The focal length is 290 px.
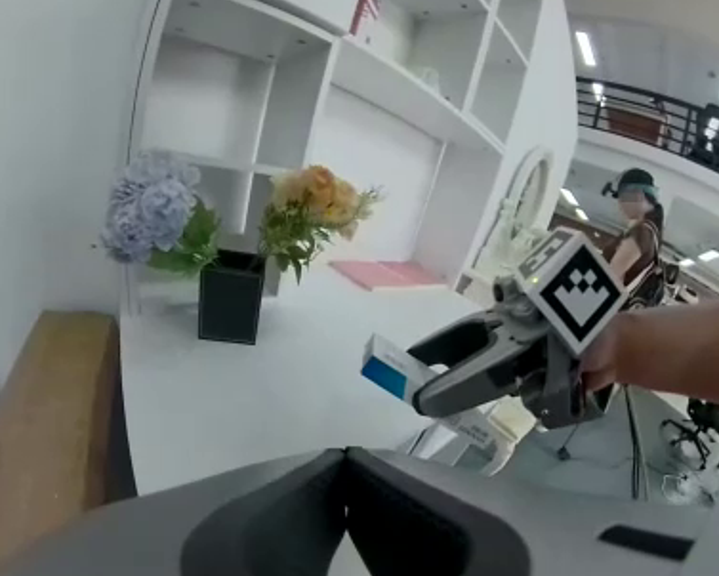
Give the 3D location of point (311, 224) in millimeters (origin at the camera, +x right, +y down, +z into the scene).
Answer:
(-62, -85, 375)

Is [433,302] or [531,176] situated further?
[531,176]

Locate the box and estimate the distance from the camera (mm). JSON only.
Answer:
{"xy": [388, 369], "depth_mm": 231}

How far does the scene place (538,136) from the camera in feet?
5.13

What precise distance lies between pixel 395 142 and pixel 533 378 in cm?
87.9

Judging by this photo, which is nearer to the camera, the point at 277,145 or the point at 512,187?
the point at 277,145

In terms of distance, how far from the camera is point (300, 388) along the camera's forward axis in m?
0.37

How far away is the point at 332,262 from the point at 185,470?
75.9cm

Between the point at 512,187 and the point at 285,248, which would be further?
the point at 512,187

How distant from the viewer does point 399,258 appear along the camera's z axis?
1.15 metres

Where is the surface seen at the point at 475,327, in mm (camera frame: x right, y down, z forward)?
(121, 39, 287)

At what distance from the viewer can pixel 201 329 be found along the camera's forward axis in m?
0.39

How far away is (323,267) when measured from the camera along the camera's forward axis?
0.86 m

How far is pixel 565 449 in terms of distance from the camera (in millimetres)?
1540

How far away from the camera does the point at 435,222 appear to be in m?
1.09

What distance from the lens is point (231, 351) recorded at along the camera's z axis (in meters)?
0.39

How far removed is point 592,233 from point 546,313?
20.308ft

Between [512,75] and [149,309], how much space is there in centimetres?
123.5
